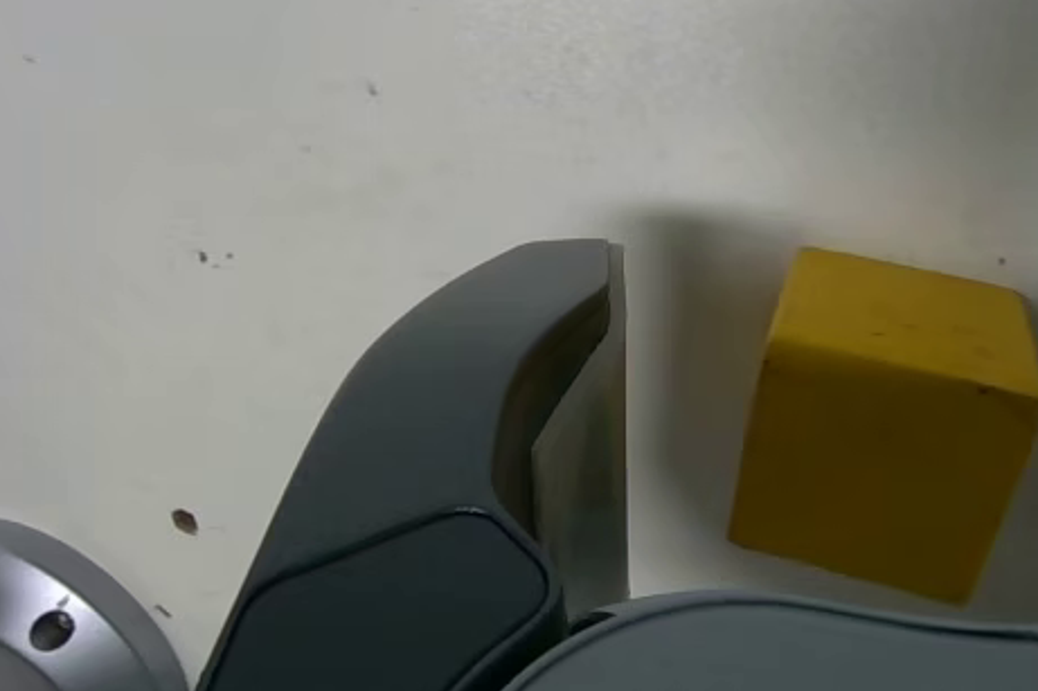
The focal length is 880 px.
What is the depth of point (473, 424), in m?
0.086
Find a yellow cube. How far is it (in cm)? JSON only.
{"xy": [883, 417], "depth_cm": 12.2}
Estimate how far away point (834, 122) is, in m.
0.146
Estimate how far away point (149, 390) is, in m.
0.226
